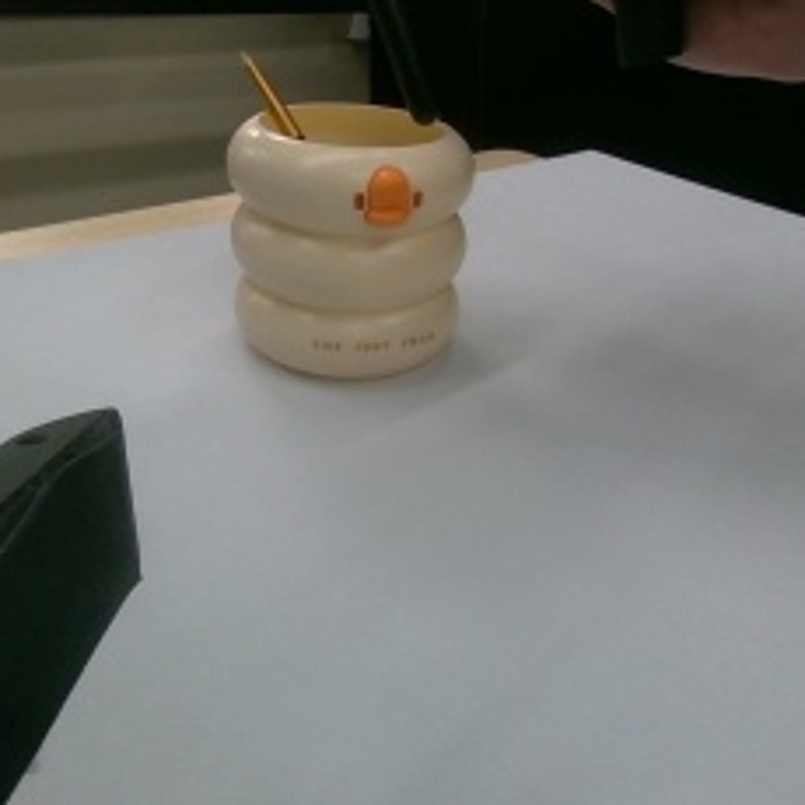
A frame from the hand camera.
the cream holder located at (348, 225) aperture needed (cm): 10
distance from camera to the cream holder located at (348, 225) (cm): 29
